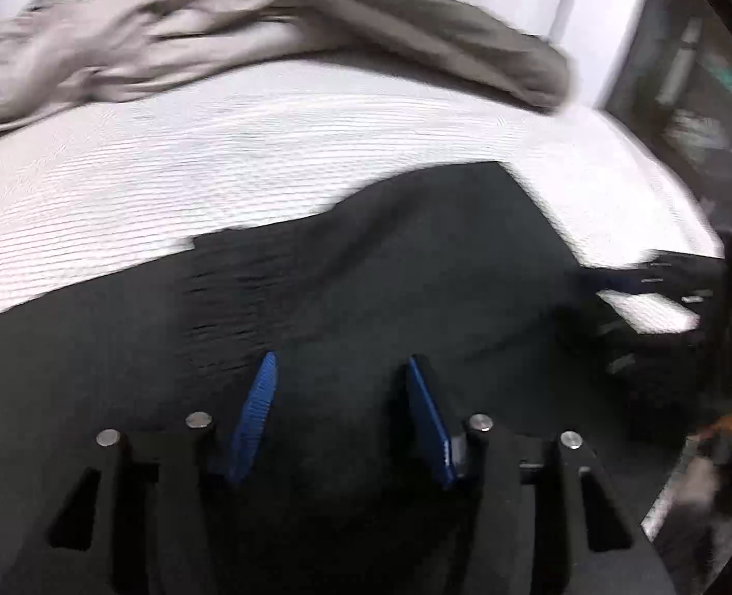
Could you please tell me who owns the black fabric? Sorry, the photo can't show that.
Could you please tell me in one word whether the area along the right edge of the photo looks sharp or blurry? Blurry
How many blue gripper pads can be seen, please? There are two blue gripper pads.
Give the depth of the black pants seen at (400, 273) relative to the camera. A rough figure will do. 169 mm.
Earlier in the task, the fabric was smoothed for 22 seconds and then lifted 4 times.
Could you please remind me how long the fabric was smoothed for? For 22 seconds
